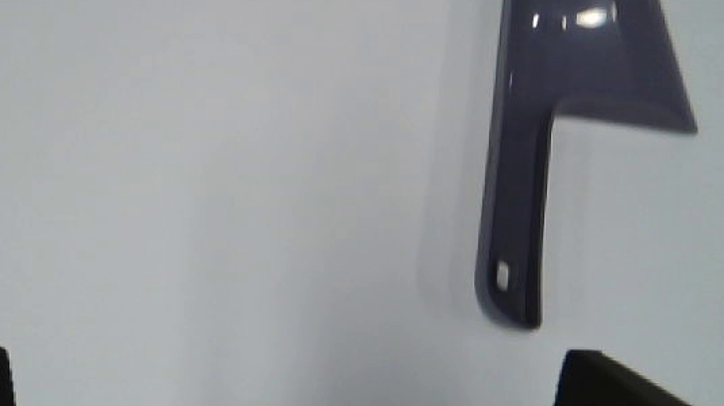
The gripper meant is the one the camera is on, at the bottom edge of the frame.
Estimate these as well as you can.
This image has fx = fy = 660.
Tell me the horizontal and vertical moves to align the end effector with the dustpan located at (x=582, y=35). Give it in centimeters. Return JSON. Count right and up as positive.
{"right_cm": 18, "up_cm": 3}

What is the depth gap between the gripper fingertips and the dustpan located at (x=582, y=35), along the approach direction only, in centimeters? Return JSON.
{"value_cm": 32}

